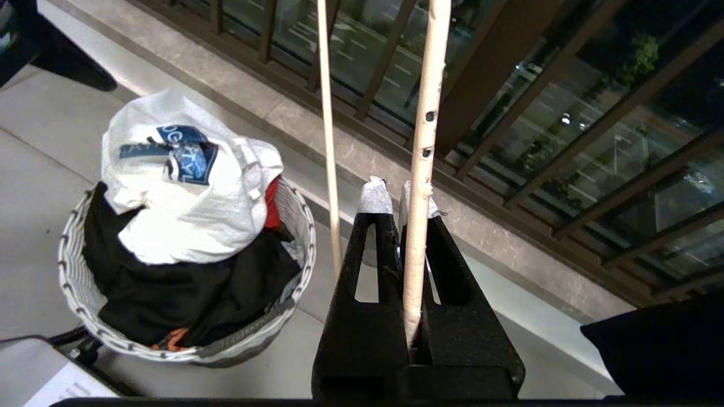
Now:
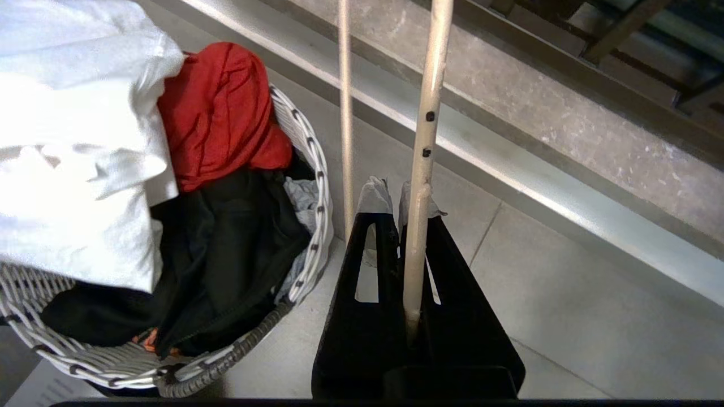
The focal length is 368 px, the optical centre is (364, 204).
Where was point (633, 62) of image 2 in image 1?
[479, 182]
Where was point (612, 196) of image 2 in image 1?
[479, 259]
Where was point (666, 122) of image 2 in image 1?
[500, 215]
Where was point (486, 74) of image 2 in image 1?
[402, 183]
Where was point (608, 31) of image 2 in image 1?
[464, 164]
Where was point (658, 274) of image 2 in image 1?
[520, 327]
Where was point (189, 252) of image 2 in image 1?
[217, 272]
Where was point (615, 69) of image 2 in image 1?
[470, 184]
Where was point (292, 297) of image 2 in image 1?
[293, 297]
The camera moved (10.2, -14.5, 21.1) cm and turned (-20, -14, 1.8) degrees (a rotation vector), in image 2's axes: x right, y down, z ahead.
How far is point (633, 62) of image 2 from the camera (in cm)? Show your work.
In image 1: (479, 182)
Lens distortion: small
With the camera's turn undone = (479, 182) rotated by (20, 14, -1.8) degrees = (604, 26)
Shift in y = 26 - 62 = -36 px
Pixels from centre = 26 - 204 = -178 px
Depth = (focal length × move down - pixels from centre × move ahead) / shift = (368 × (-14.5) - (-178) × 21.1) / (-36) = (-5336 - (-3755.8)) / (-36) = -1580.2 / (-36) = 43.9 cm
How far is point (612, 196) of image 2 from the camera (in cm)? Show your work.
In image 1: (479, 259)
Lens distortion: small
With the camera's turn undone = (479, 259) rotated by (20, 14, -1.8) degrees = (591, 122)
Shift in y = 122 - 196 = -74 px
Pixels from centre = 122 - 204 = -82 px
Depth = (focal length × move down - pixels from centre × move ahead) / shift = (368 × (-14.5) - (-82) × 21.1) / (-74) = (-5336 - (-1730.2)) / (-74) = -3605.8 / (-74) = 48.7 cm
